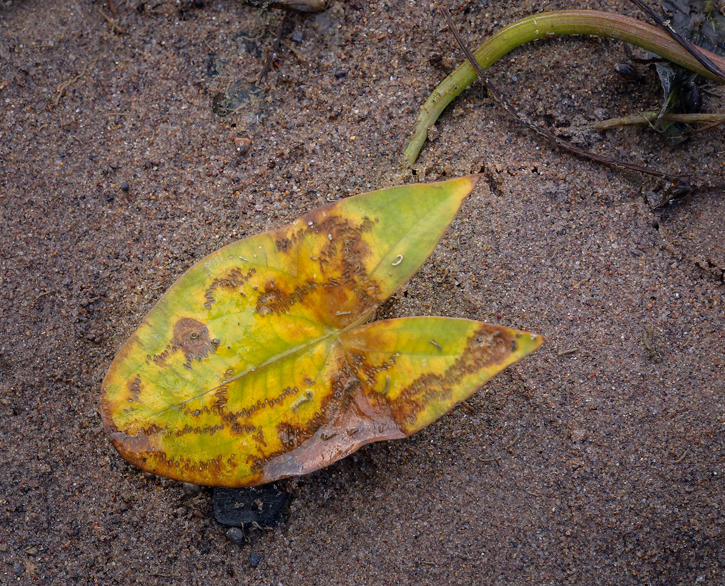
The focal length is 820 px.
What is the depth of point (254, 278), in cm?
21.8
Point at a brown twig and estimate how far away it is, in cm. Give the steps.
Pixel: (271, 53)
Edges: (258, 84), (286, 15)
Apparent size = sqrt((286 - 258)**2 + (84 - 15)**2) = 74 px
True size ~ 2.3 cm
Distance from the camera = focal length * true size / apparent size = 820 * 2.3 / 74 = 25.5 cm
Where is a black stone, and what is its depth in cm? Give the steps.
Pixel: (249, 506)
Edges: (213, 507), (288, 502)
Apparent size = sqrt((288 - 213)**2 + (507 - 502)**2) = 75 px
True size ~ 2.1 cm
Distance from the camera = focal length * true size / apparent size = 820 * 2.1 / 75 = 23.0 cm
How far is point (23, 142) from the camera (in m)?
0.248
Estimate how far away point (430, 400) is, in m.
0.211
